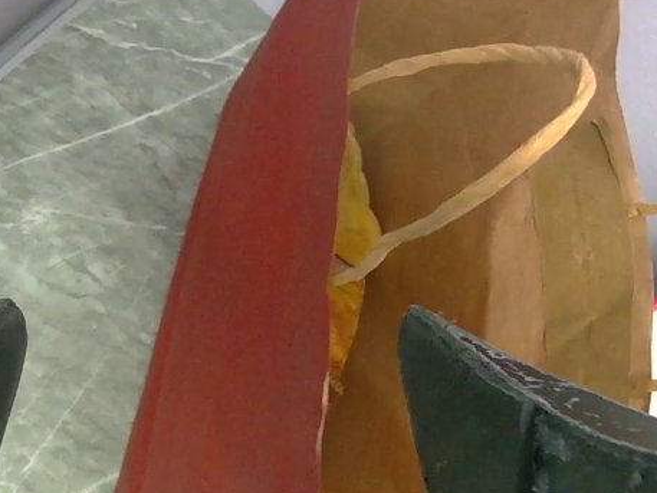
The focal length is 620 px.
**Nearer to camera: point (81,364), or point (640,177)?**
point (81,364)

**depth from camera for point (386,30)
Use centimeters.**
35.2

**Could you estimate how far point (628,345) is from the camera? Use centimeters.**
26.0

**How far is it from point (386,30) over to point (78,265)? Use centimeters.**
24.9

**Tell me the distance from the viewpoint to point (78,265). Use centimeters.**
40.7

